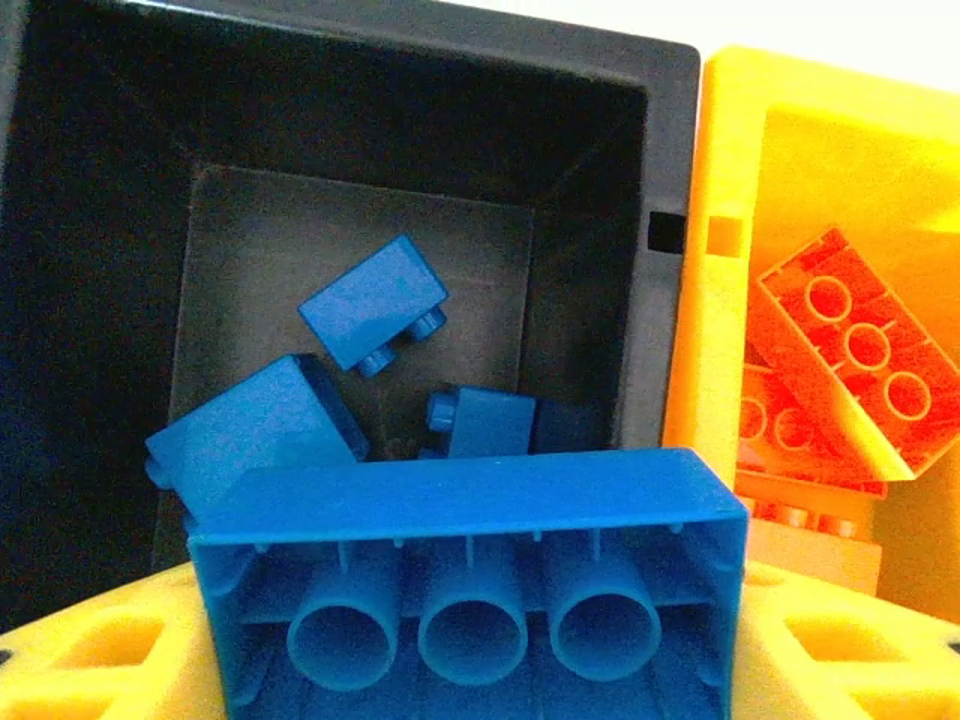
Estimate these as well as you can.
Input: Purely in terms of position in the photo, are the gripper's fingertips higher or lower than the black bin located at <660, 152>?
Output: The gripper's fingertips are lower in the photo.
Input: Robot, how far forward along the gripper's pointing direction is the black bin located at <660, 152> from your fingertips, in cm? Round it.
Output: Around 4 centimeters to go.
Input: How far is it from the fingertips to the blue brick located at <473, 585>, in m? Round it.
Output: About 0.03 meters.
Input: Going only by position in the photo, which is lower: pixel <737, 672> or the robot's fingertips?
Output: In the photo, pixel <737, 672> appears lower than the robot's fingertips.
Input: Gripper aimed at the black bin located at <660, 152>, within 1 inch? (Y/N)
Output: N
